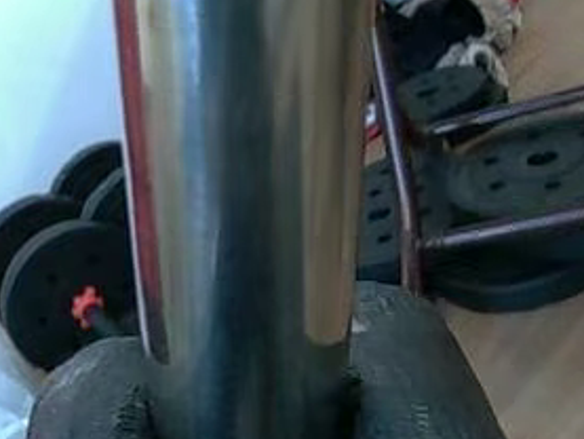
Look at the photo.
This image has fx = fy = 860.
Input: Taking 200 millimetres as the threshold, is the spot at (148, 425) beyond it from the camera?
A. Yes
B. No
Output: B
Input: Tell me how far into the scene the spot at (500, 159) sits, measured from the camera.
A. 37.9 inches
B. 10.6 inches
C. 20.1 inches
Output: A
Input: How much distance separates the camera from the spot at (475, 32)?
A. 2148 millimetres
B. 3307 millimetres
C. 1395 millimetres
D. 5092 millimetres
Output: C
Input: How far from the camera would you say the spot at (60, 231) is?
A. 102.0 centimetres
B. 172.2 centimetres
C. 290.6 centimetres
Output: A
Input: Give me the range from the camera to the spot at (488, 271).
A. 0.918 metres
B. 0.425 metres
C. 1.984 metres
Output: A
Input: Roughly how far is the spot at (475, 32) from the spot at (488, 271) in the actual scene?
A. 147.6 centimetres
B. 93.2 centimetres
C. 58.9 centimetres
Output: C
